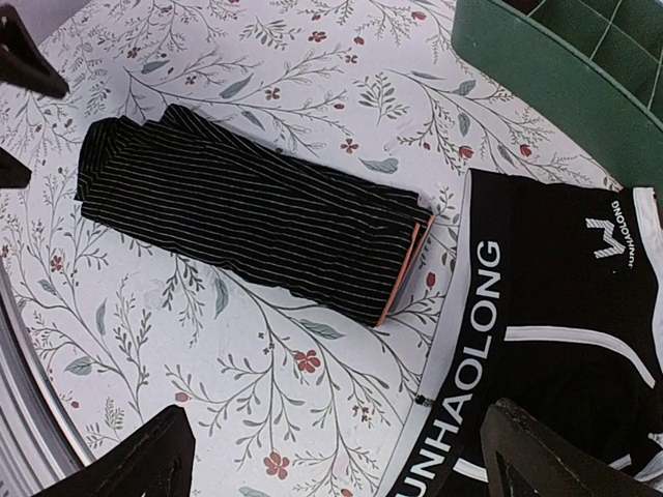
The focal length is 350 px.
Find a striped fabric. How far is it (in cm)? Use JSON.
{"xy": [307, 228], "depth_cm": 21.5}
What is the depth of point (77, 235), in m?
0.248
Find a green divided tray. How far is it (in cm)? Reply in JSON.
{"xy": [581, 59], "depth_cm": 17.4}
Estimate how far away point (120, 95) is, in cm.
28.8
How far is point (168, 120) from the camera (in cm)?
25.8
